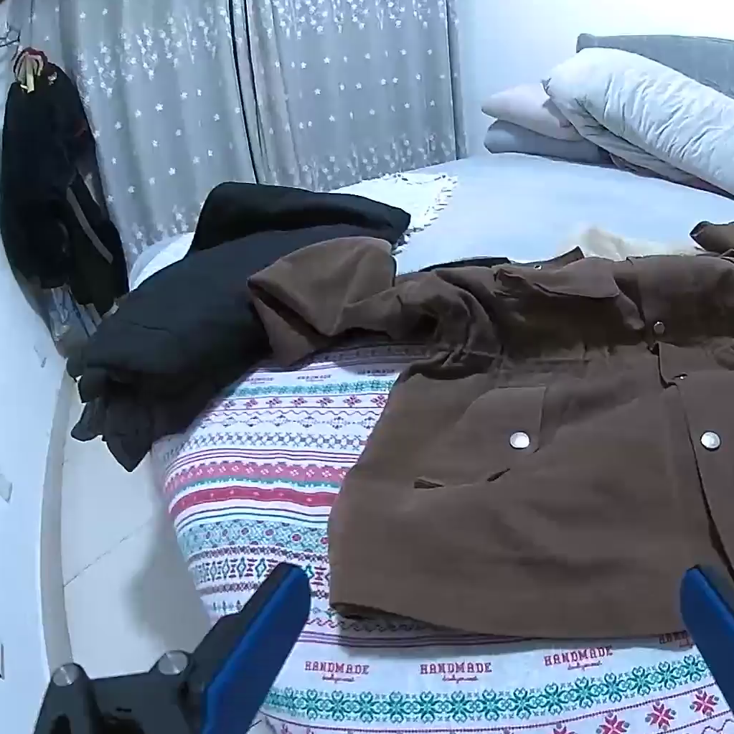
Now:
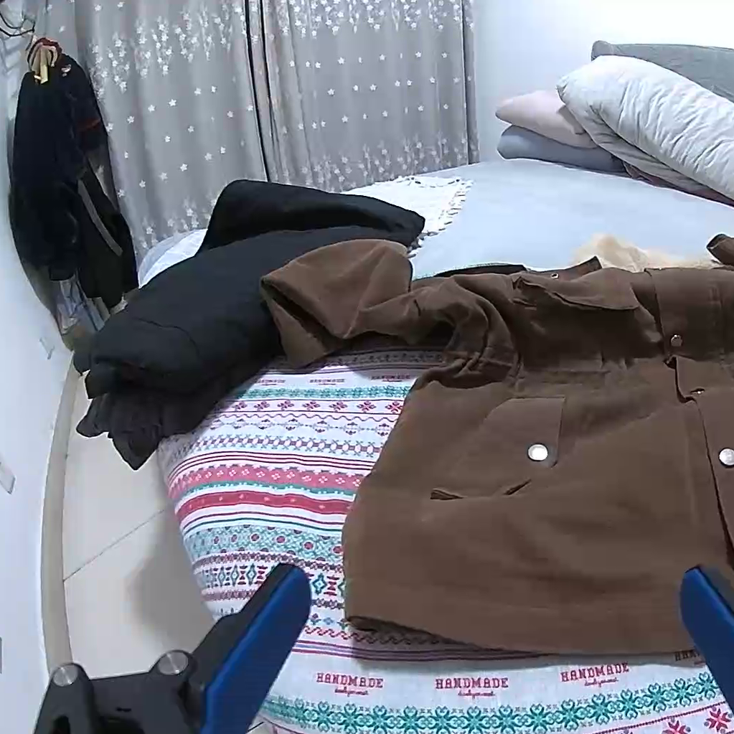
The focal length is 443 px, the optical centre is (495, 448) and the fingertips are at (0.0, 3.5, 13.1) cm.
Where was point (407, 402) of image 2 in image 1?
[392, 396]
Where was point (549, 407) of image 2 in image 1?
[531, 395]
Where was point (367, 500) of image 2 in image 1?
[352, 491]
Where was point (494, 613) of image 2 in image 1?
[477, 598]
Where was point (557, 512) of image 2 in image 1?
[539, 498]
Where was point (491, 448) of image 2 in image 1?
[474, 437]
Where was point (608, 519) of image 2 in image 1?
[590, 504]
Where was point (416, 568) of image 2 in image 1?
[400, 555]
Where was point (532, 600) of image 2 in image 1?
[515, 585]
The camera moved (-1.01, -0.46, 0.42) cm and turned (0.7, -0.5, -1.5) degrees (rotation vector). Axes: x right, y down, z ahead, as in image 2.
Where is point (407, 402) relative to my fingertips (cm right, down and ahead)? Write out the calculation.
Match in image 1: (392, 396)
Lens distortion: small
With the camera's turn undone = (392, 396) rotated by (-0.7, 0.5, 1.5) degrees = (398, 399)
Parallax in x = 398 - 407 = -9 px, too small to triangulate
Depth by eye ≈ 37.4 cm
Right of the camera = (x - centre x) × depth / focal length = (407 - 495) × 37.4 / 443 = -7.4 cm
Down from the camera = (y - centre y) × depth / focal length = (402 - 448) × 37.4 / 443 = -3.9 cm
From the fingertips = (right, down, depth) - fingertips = (-7.4, -3.9, 37.4) - (0.0, 3.5, 13.1) = (-7.4, -7.4, 24.3) cm
Would closing now pinch that exact spot? no
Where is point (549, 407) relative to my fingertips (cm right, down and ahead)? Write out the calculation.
Match in image 1: (531, 395)
Lens distortion: small
With the camera's turn undone = (531, 395) rotated by (-0.7, 0.5, 1.5) degrees = (536, 401)
Parallax in x = 536 - 549 = -13 px
Pixels from centre = 536 - 495 = 41 px
Depth = (focal length × move right - pixels from centre × move ahead) / parallax = (443 × (-1.01) - 41 × 0.42) / (-13) = (-447.43 - 17.22) / (-13) = -464.65 / (-13) = 35.7 cm
Right of the camera = (x - centre x) × depth / focal length = (549 - 495) × 35.7 / 443 = 4.4 cm
Down from the camera = (y - centre y) × depth / focal length = (407 - 448) × 35.7 / 443 = -3.3 cm
From the fingertips = (right, down, depth) - fingertips = (4.4, -3.3, 35.7) - (0.0, 3.5, 13.1) = (4.4, -6.8, 22.6) cm
Would closing now pinch that exact spot? no
